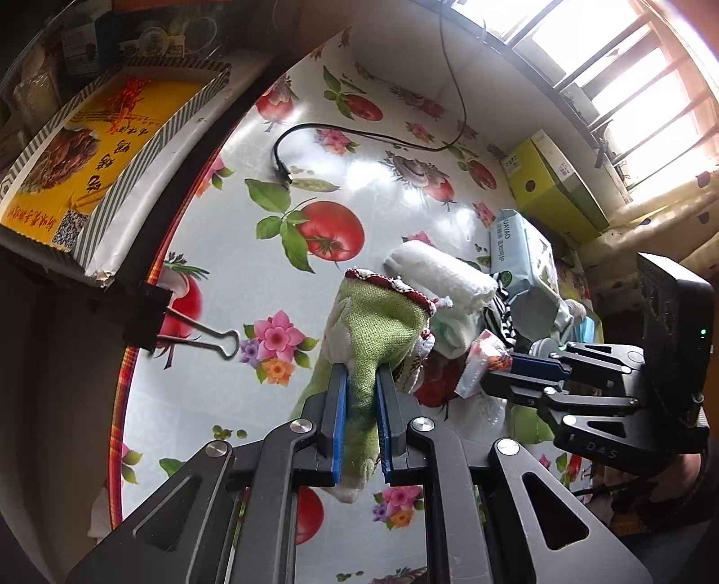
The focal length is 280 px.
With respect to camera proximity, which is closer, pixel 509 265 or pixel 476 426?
pixel 476 426

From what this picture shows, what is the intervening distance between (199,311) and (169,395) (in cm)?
6.9

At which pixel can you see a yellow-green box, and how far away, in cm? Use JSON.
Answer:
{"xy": [553, 189], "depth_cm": 38.1}

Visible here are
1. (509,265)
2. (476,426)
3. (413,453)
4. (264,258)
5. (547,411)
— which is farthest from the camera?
(509,265)

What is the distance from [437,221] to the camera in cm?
32.4

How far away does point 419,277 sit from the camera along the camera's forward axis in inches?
9.68

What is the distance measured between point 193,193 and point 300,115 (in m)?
0.18

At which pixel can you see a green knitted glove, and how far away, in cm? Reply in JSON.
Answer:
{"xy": [382, 319], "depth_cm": 12.2}

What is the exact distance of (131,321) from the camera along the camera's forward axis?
0.16 meters

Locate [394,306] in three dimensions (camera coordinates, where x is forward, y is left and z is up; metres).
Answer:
(0.122, -0.016, -0.002)

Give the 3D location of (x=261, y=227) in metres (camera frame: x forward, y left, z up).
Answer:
(0.229, 0.085, 0.065)

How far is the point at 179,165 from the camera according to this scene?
0.23 metres

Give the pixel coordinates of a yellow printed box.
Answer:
(90, 157)

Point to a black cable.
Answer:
[308,126]

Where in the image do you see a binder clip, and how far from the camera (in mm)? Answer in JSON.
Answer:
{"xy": [198, 333], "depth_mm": 182}

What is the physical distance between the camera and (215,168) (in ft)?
0.70

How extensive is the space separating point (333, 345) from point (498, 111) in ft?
1.95

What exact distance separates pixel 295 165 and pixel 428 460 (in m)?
0.29

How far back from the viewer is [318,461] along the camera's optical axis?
0.07m

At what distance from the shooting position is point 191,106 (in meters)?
0.21

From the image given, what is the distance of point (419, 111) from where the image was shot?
428mm

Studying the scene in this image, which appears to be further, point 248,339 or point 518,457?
point 248,339
